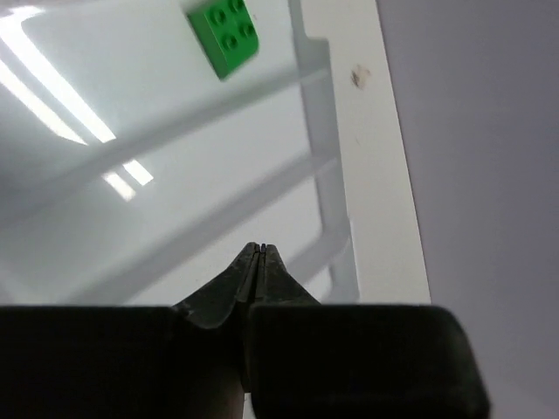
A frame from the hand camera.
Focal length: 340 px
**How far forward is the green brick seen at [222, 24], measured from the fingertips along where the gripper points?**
Around 14.0 cm

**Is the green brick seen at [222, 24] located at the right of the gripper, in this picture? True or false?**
False

